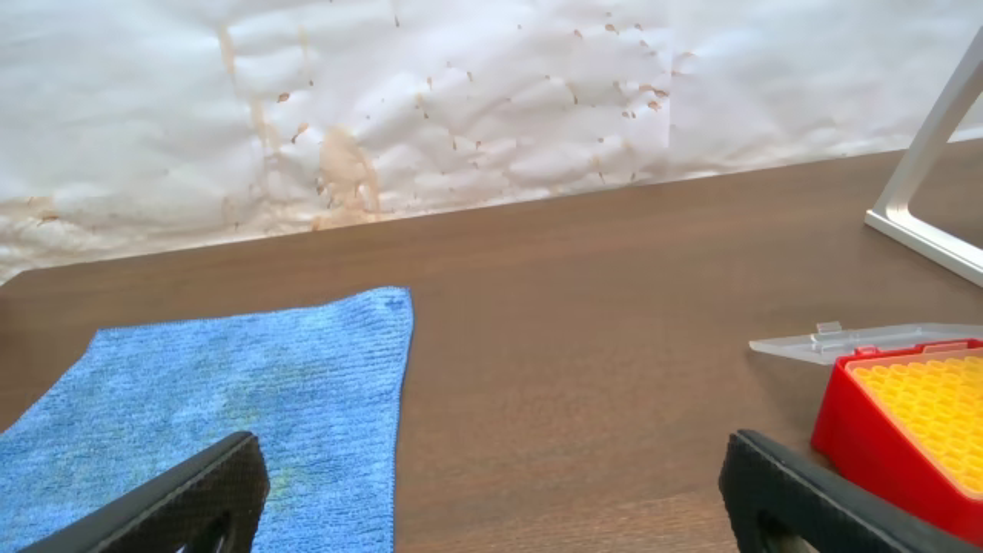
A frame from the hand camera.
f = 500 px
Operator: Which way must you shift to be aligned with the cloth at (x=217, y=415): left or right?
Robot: Hmm, left.
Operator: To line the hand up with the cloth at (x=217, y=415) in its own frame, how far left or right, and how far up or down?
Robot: The alignment correction needed for the cloth at (x=217, y=415) in the gripper's frame is 7.9 inches to the left and 6.7 inches down.
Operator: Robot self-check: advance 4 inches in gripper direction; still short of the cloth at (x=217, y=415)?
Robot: Yes
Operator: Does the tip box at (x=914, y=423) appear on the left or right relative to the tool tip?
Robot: Should be right.
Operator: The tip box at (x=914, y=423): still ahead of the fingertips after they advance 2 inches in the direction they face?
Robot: Yes
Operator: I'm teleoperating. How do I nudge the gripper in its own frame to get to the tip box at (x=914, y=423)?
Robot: Move 7.3 inches to the right, 3.2 inches down and 4.3 inches forward.
